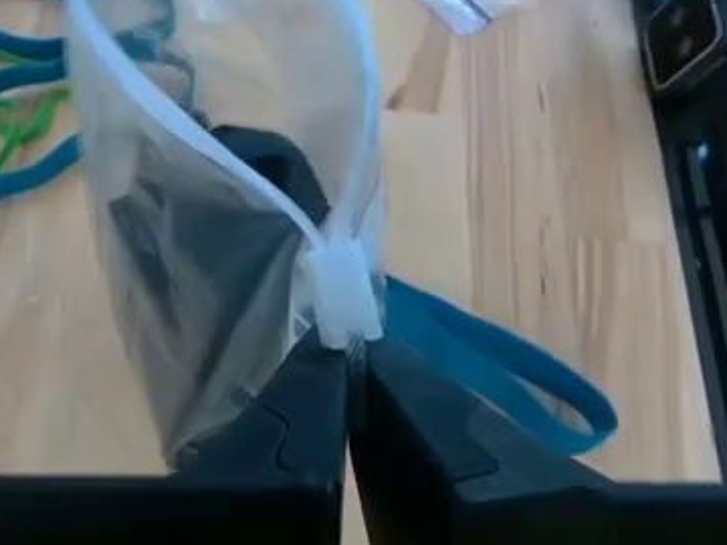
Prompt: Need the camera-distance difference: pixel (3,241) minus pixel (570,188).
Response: about -6.3cm

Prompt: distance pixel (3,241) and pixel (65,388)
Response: about 7.0cm

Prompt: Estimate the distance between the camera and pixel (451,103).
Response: about 32.5cm

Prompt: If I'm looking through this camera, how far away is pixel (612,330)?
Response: about 29.8cm

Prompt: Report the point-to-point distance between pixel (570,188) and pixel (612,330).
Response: about 6.8cm

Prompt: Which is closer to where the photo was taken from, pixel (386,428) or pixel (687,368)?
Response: pixel (386,428)

